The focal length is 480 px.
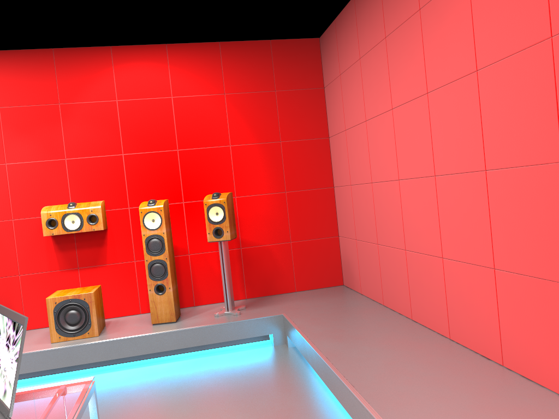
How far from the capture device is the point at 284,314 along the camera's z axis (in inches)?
156

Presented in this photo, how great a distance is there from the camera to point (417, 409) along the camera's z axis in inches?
82.4

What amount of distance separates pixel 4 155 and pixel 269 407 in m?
3.24

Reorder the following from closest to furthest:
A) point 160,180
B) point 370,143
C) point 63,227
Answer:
point 370,143 → point 63,227 → point 160,180

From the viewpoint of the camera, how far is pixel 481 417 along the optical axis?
197 cm

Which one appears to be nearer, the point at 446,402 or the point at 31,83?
the point at 446,402

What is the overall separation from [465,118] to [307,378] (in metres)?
1.91

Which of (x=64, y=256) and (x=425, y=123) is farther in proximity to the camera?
(x=64, y=256)

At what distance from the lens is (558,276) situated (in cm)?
203

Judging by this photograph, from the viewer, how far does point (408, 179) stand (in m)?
3.28

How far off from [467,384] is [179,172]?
3161 millimetres

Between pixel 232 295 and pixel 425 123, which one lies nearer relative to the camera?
pixel 425 123

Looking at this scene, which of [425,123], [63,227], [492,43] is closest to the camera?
[492,43]

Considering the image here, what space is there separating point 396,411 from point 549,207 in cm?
109

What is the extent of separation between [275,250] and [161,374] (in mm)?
1672

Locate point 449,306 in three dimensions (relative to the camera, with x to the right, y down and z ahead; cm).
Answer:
(102, 58, 292)

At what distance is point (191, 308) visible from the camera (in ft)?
14.9

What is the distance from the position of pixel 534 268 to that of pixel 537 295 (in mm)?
120

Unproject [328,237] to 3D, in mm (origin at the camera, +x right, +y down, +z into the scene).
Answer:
(492, 283, 4877)

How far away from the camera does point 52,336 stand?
3.81m

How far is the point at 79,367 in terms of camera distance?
387 centimetres

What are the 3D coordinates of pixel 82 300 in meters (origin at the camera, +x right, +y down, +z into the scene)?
(-1.57, 0.73, 3.85)

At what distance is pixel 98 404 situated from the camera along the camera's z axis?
10.3ft
